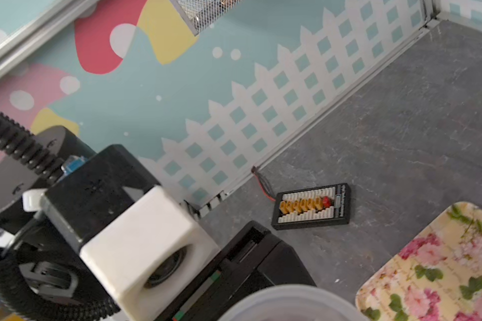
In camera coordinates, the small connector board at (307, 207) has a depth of 59.6 cm.
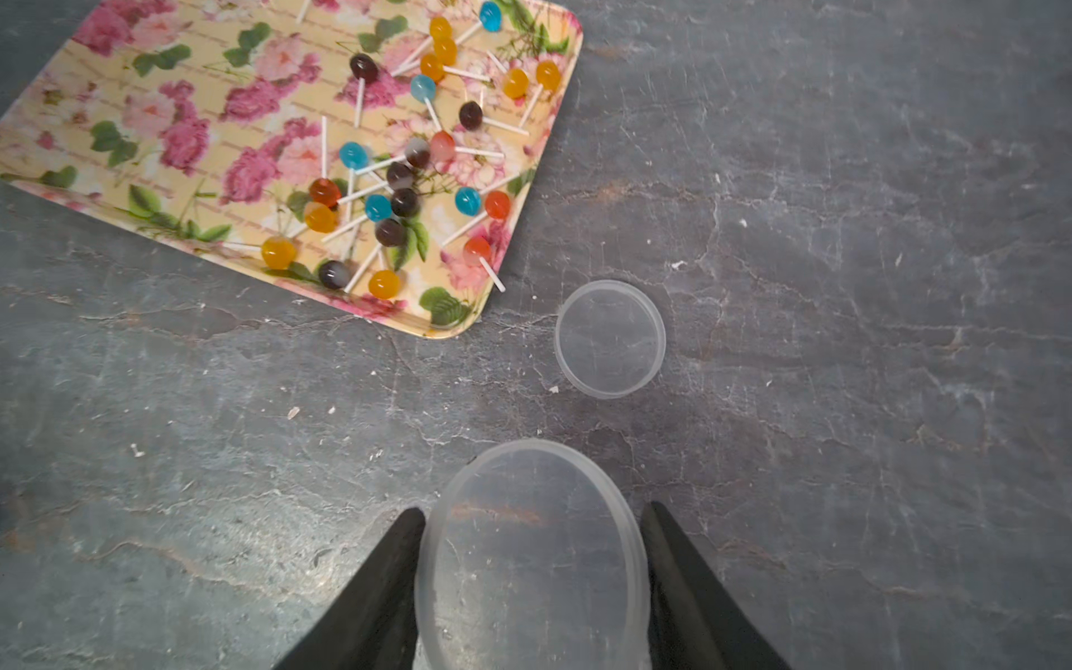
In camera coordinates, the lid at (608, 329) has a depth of 19.5 cm.
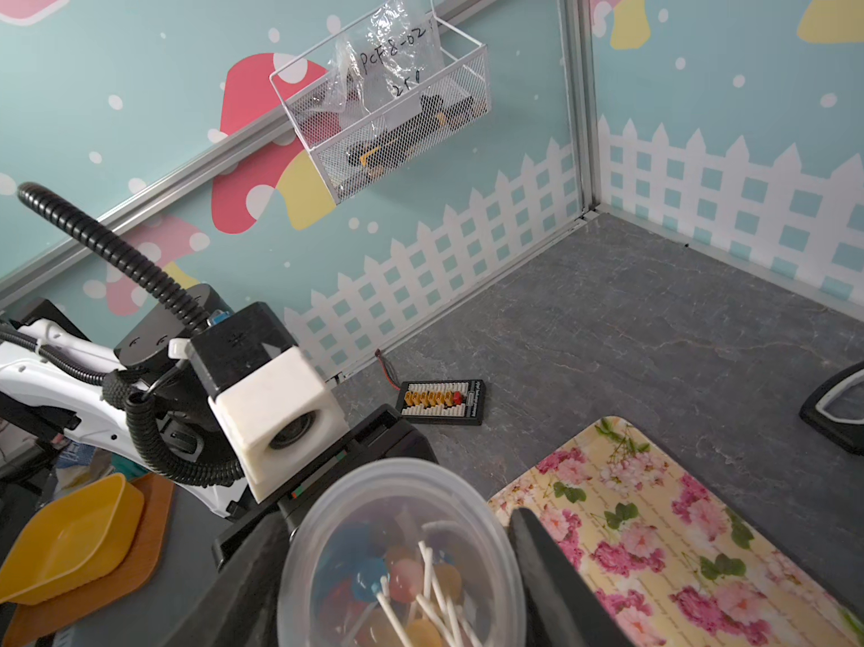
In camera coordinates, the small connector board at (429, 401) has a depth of 61.5 cm.
